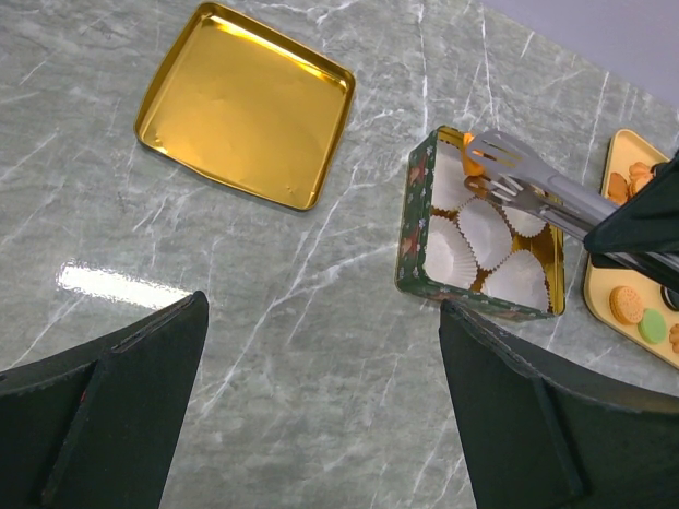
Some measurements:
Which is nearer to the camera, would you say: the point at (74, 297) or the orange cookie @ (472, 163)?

the point at (74, 297)

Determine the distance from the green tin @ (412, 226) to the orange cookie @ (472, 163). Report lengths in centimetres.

8.2 cm

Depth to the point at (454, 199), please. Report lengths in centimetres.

45.1 cm

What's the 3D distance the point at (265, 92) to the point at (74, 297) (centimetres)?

25.9 cm

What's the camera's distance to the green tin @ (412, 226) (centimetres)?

42.5 cm

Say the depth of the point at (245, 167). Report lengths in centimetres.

40.3 cm

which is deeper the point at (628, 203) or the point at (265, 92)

the point at (265, 92)

